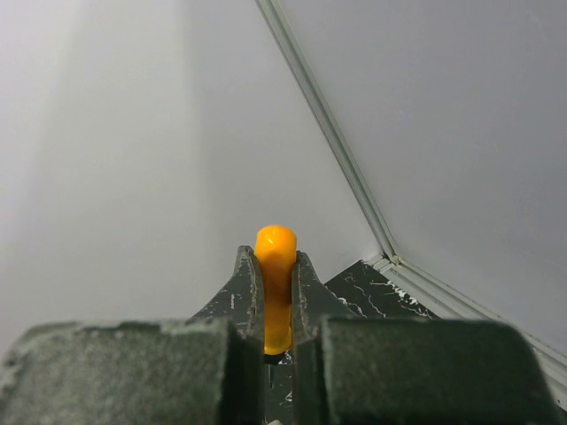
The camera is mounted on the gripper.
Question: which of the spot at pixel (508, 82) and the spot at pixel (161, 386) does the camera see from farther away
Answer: spot at pixel (508, 82)

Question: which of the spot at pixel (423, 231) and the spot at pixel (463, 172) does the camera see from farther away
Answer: spot at pixel (423, 231)

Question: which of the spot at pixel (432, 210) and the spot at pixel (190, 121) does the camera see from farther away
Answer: spot at pixel (190, 121)

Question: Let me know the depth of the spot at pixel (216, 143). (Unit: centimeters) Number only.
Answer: 67.9

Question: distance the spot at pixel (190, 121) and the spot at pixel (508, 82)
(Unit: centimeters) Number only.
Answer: 51.6

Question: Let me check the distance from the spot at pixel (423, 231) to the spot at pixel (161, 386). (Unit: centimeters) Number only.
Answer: 65.9

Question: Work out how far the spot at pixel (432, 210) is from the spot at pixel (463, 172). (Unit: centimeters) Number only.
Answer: 13.1

